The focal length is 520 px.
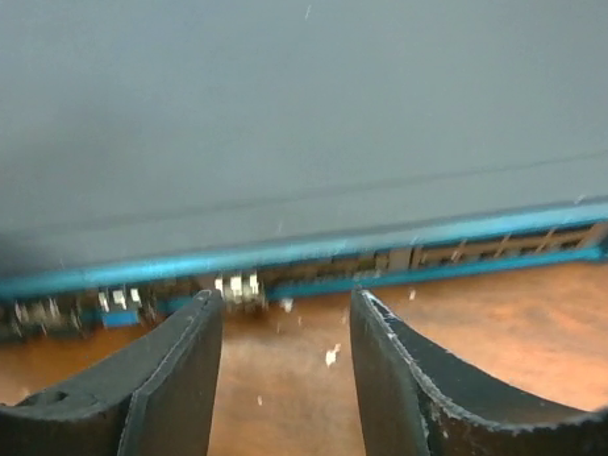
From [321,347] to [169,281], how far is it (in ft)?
0.197

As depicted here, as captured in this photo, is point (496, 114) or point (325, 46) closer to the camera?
point (496, 114)

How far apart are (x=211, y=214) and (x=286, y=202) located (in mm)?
25

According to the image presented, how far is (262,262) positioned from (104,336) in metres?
0.083

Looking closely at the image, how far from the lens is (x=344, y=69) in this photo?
0.617 feet

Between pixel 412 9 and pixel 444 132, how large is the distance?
58mm

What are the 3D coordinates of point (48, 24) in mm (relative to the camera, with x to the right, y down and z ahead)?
(-111, -88, 222)

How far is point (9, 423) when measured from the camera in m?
0.041

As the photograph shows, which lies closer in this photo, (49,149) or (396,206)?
(396,206)

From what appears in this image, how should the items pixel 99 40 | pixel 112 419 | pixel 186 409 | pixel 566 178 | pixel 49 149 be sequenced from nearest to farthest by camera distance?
pixel 112 419
pixel 186 409
pixel 566 178
pixel 49 149
pixel 99 40

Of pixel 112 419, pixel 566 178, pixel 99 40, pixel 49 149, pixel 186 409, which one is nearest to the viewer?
pixel 112 419

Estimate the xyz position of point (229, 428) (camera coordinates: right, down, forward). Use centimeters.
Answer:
(-2.6, 7.0, 17.7)

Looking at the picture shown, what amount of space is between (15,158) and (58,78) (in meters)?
0.039

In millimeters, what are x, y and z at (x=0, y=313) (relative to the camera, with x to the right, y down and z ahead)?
(-99, 28, 165)

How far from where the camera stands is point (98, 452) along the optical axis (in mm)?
54

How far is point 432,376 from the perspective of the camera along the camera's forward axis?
8.5 centimetres

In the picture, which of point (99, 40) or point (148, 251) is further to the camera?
point (99, 40)

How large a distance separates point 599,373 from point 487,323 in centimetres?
3.8

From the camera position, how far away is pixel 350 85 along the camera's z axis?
18.4cm

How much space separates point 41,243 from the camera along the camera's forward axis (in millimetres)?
169

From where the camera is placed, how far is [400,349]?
97 millimetres

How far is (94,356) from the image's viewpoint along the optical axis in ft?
0.642

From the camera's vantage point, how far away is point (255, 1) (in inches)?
8.29
